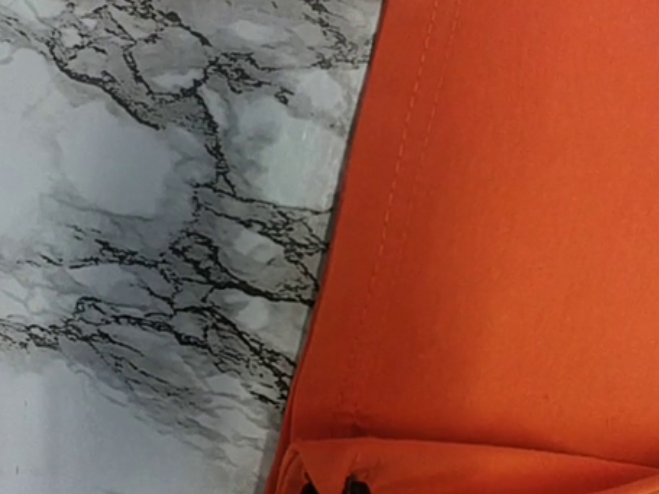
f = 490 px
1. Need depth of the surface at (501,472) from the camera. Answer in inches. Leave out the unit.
4.9
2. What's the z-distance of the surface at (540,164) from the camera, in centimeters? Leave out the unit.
11.6
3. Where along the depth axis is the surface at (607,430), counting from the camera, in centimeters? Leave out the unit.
12.9
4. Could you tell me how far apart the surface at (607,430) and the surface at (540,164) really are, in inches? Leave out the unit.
3.4
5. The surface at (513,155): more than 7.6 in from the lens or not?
no
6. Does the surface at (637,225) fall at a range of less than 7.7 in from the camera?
yes
